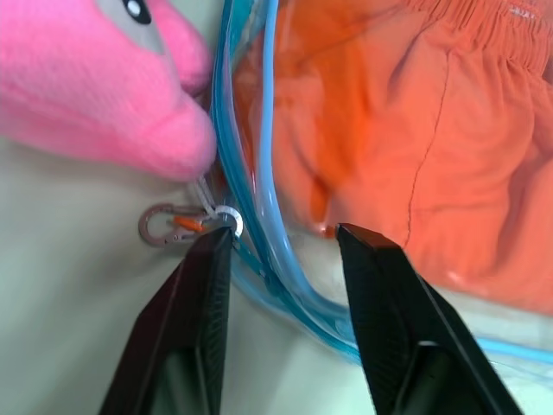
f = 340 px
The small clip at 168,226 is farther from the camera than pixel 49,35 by 5 cm.
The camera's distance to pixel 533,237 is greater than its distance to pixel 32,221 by 3 cm.
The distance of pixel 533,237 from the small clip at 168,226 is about 14 cm.
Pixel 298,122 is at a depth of 11 cm.
